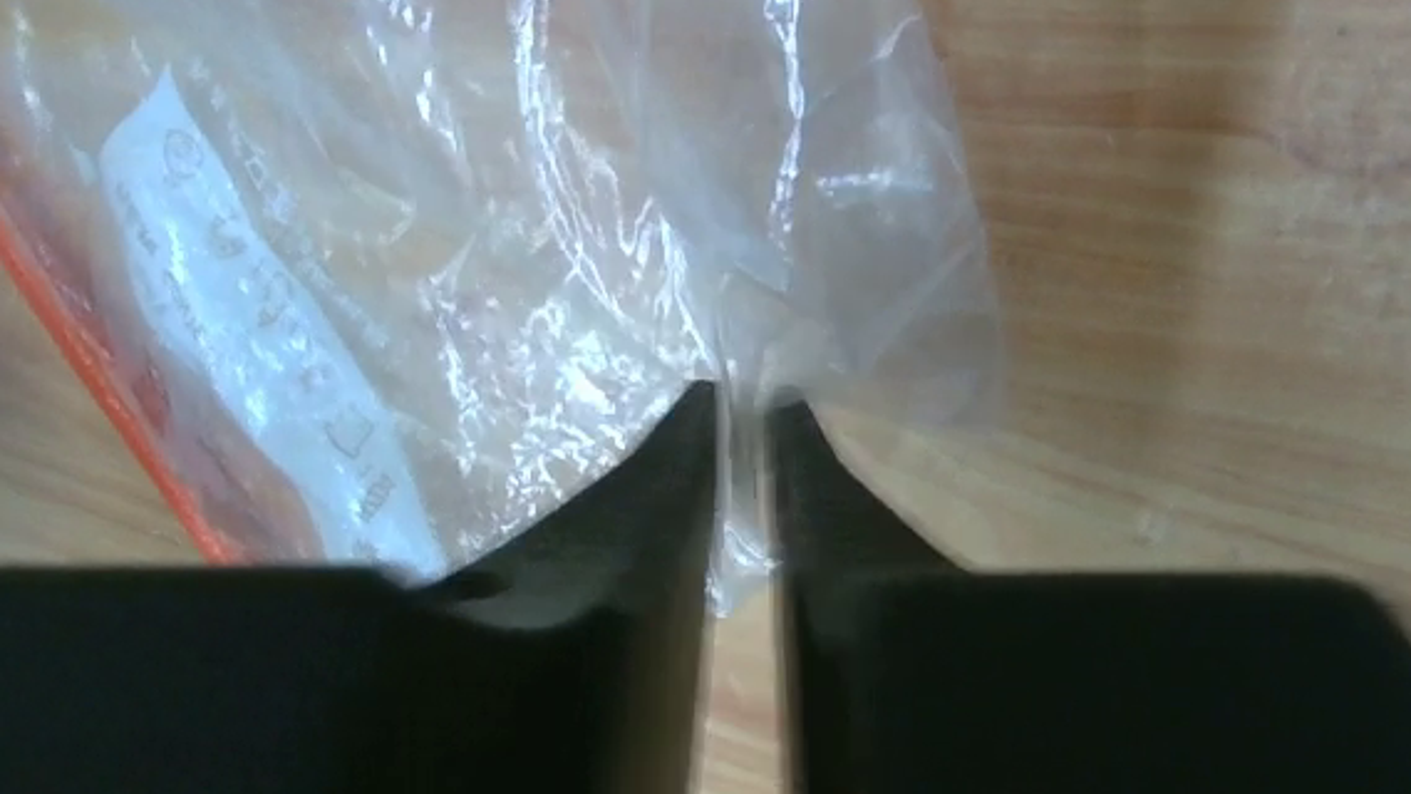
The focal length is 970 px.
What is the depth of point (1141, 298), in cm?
14.3
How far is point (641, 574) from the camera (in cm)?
7.8
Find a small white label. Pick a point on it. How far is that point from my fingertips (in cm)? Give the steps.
Where the fingertips would meet: at (744, 411), depth ≈ 14.9 cm
Small white label: at (224, 303), depth ≈ 22.8 cm
Ahead = object depth - fingertip depth = 22.8 - 14.9 = 7.9 cm
Right of the fingertips ≈ -12.8 cm
Down from the fingertips ≈ -1.5 cm
Total distance = √(ahead² + right² + down²) = √(7.9² + (-12.8)² + (-1.5)²) = 15.1 cm
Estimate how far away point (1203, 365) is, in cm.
14.2
